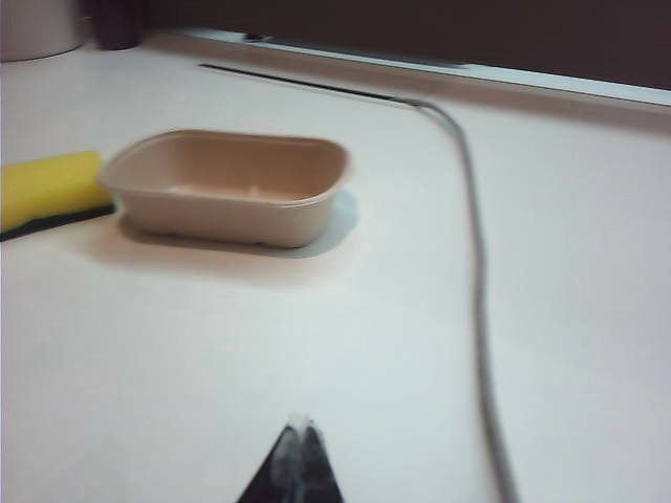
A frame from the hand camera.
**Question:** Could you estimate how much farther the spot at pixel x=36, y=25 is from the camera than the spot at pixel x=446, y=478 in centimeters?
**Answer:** Around 55.5 cm, I think.

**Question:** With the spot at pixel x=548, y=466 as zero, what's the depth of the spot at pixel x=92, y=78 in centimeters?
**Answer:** 48.3 cm more distance.

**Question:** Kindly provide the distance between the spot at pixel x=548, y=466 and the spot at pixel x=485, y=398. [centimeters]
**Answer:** 4.1 cm

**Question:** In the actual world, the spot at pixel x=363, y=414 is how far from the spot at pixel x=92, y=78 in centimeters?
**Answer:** Around 68.2 cm.

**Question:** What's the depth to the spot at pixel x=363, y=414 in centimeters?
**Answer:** Estimated at 24.1 cm.

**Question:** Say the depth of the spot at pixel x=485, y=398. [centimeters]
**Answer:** 24.8 cm from the camera.

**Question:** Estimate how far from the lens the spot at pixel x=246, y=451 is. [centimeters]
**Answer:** I'd estimate 22.6 cm.

